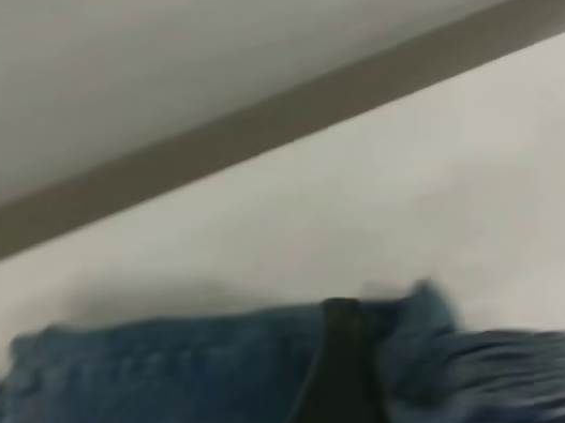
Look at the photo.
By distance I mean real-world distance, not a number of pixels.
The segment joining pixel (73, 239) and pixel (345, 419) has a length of 13.3 inches.
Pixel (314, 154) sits 17.3 inches from the camera.
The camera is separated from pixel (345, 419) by 3.4 inches.
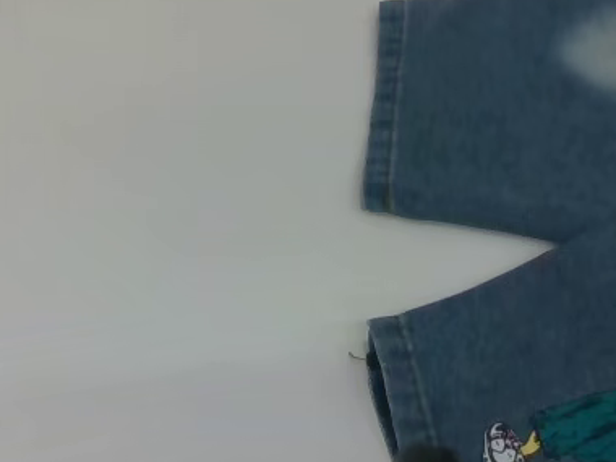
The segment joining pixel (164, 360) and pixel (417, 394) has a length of 5.0 inches.
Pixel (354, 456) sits 18.1 inches from the camera.
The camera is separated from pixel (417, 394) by 18.7 inches.
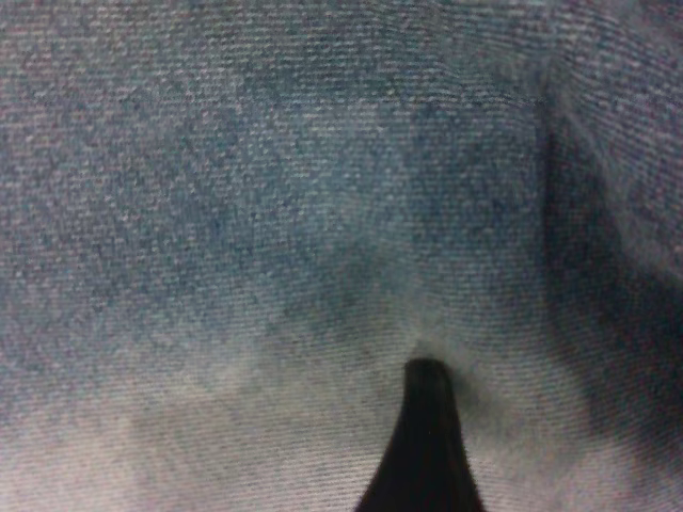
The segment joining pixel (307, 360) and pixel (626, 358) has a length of 2.3 inches.
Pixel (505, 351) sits 4.6 inches from the camera.
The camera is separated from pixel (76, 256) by 4.5 inches.
